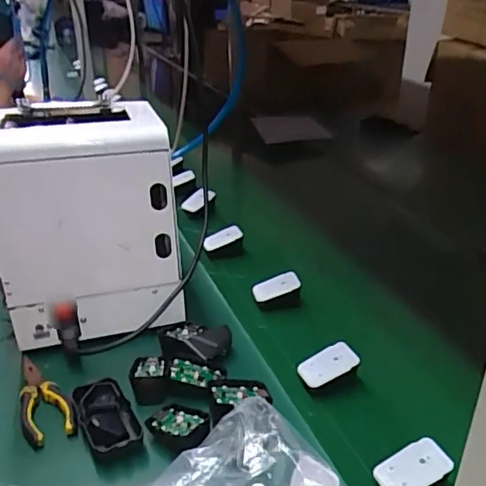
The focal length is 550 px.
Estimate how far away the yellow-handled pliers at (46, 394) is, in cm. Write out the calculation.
Opposite edges: (23, 356), (37, 449)
Physical span across the view ~ 10.6 cm
Span in pixels = sqrt((37 - 23)**2 + (449 - 356)**2) = 94 px
Distance from the camera = focal length * physical span / span in pixels = 550 * 10.6 / 94 = 62.0 cm
